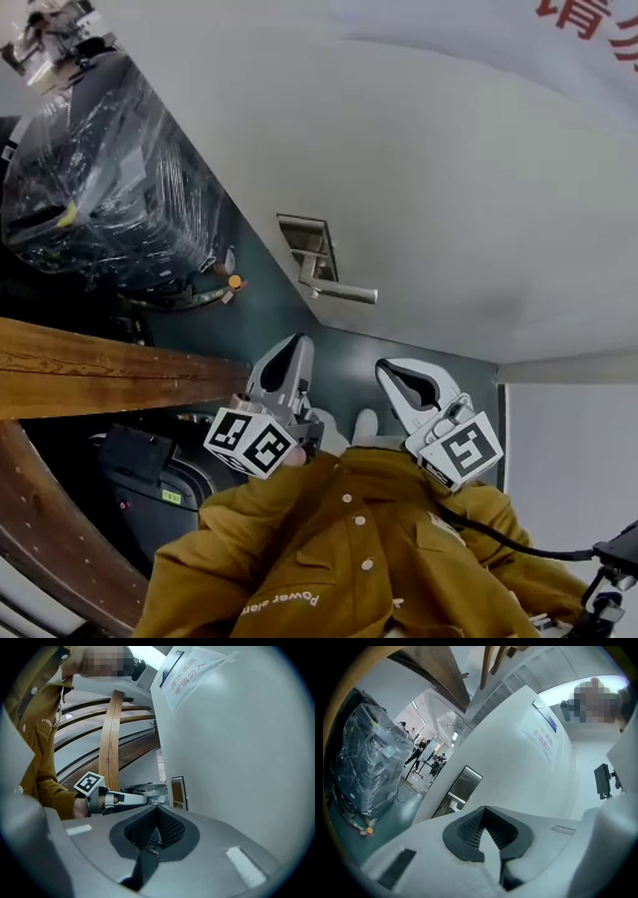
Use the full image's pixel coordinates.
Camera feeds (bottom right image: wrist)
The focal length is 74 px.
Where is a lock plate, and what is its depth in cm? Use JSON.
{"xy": [462, 788], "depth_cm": 23.3}
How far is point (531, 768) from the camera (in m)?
0.303
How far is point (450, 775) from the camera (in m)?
0.229
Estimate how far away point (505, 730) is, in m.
0.281
